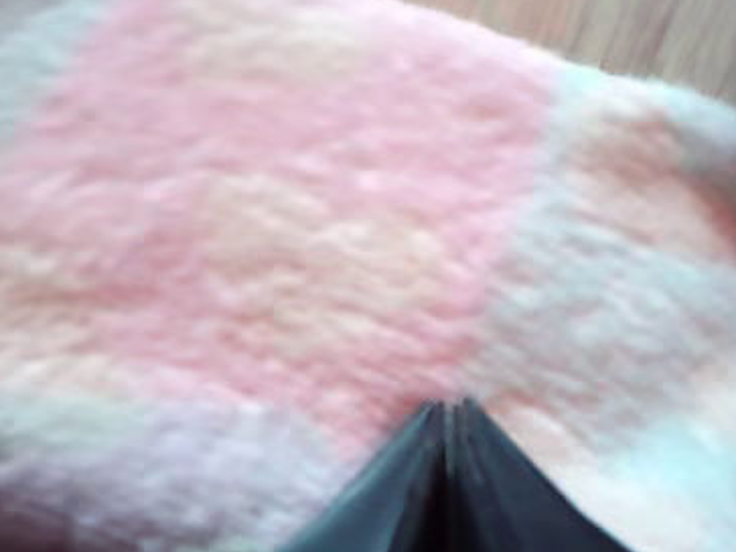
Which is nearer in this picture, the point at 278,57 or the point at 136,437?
the point at 136,437

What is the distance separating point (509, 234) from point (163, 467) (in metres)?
0.066

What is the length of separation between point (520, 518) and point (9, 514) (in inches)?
2.87

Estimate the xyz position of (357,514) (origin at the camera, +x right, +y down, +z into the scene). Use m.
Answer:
(-0.001, 0.025, 0.098)

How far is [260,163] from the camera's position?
15.9 centimetres

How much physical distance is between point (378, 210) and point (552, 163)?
3.3 cm

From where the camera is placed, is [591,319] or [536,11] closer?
[591,319]

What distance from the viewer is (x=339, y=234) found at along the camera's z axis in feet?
0.501

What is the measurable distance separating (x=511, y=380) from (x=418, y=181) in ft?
0.131

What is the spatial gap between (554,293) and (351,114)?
50mm

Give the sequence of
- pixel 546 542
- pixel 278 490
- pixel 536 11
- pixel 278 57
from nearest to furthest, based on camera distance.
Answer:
pixel 546 542
pixel 278 490
pixel 278 57
pixel 536 11

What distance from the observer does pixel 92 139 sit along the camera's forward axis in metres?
0.160

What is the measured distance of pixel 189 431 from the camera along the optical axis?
13.5cm

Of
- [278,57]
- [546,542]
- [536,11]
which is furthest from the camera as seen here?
[536,11]

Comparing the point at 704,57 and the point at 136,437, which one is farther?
the point at 704,57

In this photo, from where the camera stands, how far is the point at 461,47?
0.176m

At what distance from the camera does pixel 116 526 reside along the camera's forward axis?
0.417 feet

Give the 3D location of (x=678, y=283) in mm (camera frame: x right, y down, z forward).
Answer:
(51, 1, 150)

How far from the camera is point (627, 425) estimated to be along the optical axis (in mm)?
138

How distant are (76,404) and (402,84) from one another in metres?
0.081

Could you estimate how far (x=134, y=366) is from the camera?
140 millimetres

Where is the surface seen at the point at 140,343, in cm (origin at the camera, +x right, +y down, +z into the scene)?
(-3.4, 1.0, 14.2)

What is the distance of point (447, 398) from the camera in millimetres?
138
